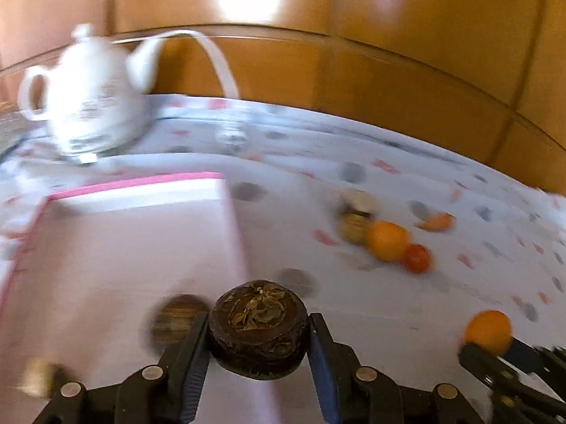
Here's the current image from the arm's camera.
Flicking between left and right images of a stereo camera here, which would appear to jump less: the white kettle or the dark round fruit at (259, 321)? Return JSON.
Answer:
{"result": "the white kettle"}
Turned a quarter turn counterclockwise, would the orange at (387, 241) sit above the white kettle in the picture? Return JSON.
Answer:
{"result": "yes"}
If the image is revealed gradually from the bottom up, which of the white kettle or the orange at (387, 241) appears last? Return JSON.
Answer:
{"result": "the white kettle"}
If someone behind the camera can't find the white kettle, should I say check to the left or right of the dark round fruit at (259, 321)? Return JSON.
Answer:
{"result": "left"}
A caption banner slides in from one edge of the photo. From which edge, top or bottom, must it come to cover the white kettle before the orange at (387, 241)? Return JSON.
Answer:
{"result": "top"}
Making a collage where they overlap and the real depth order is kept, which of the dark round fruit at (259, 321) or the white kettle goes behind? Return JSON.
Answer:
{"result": "the white kettle"}
